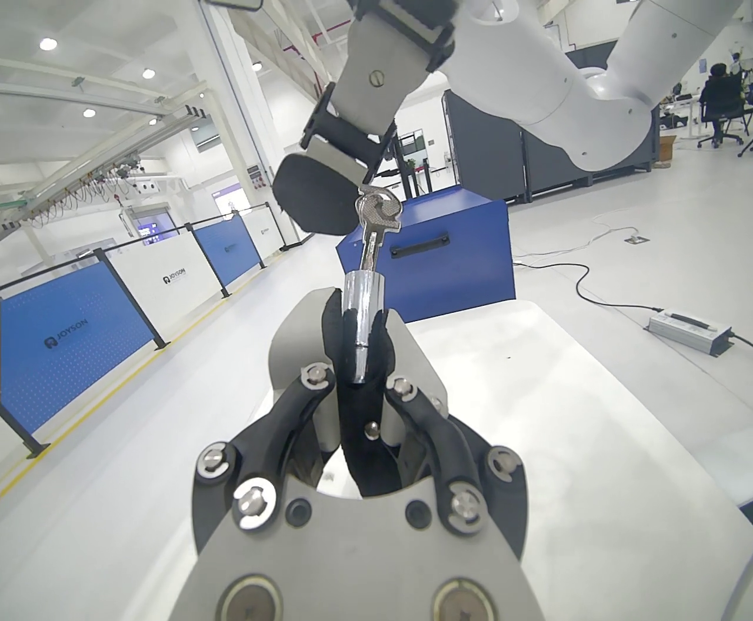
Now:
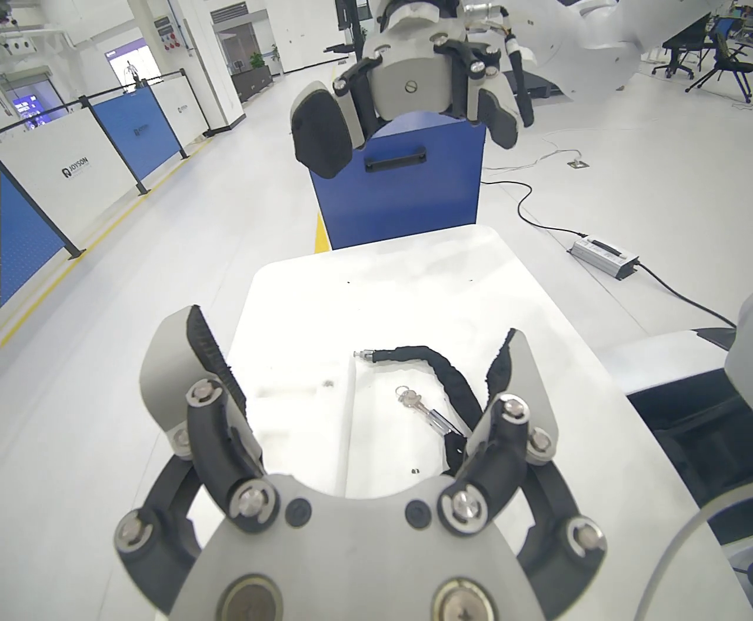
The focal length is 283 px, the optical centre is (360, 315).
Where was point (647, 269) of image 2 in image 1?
[746, 341]
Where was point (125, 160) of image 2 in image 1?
[215, 271]
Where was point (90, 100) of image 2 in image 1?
[194, 225]
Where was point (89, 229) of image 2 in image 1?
[177, 325]
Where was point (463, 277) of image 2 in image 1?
[499, 353]
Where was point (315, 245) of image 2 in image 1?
hidden
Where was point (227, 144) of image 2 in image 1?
[298, 255]
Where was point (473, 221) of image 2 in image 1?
[512, 297]
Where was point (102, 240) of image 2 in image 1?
[186, 334]
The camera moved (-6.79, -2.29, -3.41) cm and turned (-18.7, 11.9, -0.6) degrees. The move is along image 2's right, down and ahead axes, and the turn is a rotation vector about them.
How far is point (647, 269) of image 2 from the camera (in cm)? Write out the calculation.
Match in image 1: (746, 341)
Lens distortion: too large to triangulate
Estimated depth ≈ 126.3 cm
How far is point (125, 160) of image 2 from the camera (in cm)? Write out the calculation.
Match in image 1: (215, 271)
Lens distortion: too large to triangulate
Estimated depth ≈ 331.1 cm
